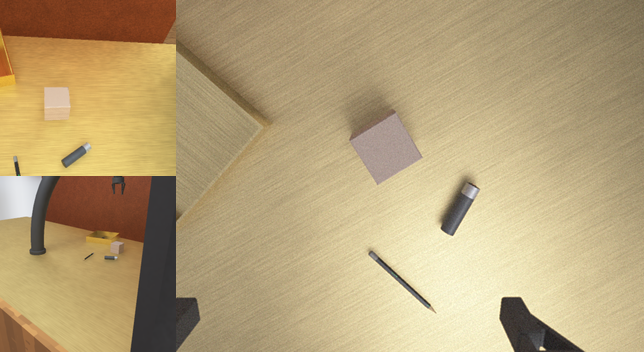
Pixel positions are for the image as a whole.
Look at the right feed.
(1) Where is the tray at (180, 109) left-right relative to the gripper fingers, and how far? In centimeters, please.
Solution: left 21.1 cm
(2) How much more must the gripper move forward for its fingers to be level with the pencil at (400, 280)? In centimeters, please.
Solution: about 29.7 cm
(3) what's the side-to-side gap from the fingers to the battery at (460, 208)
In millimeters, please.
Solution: right 95 mm
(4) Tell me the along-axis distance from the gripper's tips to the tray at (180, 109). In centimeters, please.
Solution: about 29.9 cm
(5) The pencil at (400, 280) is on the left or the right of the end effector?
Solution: right
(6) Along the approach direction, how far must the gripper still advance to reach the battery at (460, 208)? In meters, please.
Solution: about 0.294 m
